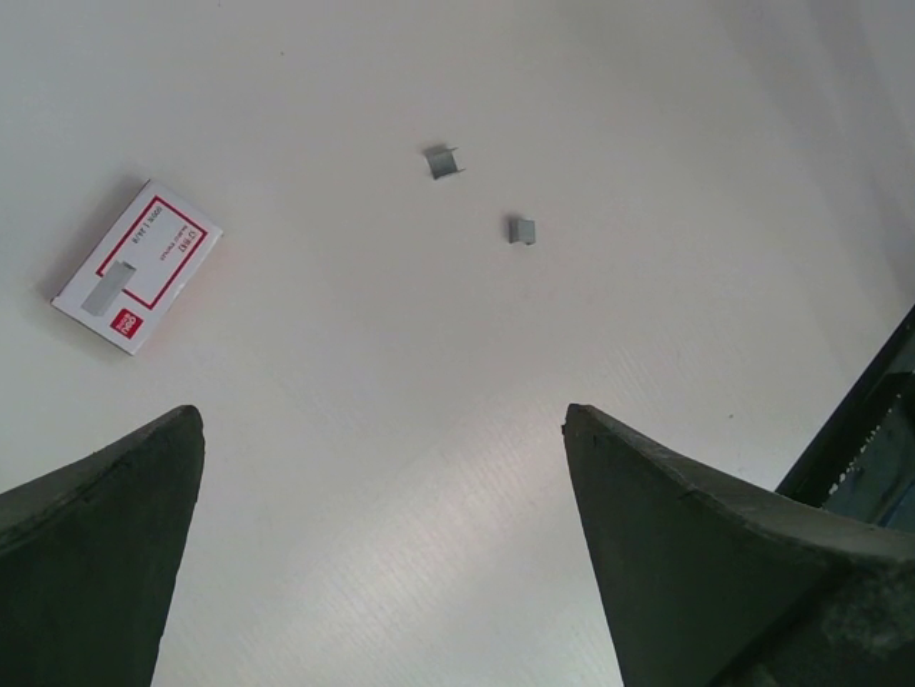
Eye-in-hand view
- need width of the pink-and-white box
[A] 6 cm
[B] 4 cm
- B
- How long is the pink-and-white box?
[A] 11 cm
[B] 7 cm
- B
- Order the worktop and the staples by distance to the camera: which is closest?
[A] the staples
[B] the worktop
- A
